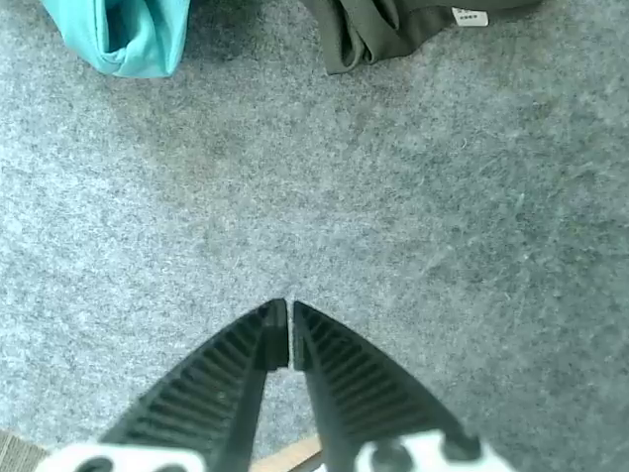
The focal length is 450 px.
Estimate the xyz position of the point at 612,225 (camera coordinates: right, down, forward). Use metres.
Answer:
(0.152, -0.005, 0.229)

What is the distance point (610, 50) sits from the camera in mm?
219

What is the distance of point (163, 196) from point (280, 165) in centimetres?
6.5

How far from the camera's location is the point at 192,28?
0.227 metres

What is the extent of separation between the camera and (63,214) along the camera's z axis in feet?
0.790

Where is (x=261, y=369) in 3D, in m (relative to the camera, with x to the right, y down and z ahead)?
(-0.013, 0.034, 0.113)

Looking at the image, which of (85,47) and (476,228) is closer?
(85,47)

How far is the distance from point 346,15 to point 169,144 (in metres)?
0.109

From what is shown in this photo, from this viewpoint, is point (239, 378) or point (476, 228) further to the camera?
point (476, 228)

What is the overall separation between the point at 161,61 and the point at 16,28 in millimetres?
114

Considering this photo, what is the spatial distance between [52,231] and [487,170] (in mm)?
232

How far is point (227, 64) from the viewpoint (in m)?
0.228

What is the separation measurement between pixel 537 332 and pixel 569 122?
0.108m

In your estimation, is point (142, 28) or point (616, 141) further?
point (616, 141)

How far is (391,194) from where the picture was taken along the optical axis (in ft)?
0.759

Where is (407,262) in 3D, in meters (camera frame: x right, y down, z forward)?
(0.049, 0.014, 0.235)

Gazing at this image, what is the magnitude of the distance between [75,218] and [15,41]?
9.6cm

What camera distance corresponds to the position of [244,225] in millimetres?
237

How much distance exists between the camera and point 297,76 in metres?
0.227

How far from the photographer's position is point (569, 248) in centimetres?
23.1

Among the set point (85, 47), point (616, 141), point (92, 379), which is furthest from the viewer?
point (92, 379)

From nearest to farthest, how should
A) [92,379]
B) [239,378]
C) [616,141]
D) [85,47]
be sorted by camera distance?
1. [239,378]
2. [85,47]
3. [616,141]
4. [92,379]

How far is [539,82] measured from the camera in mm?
222
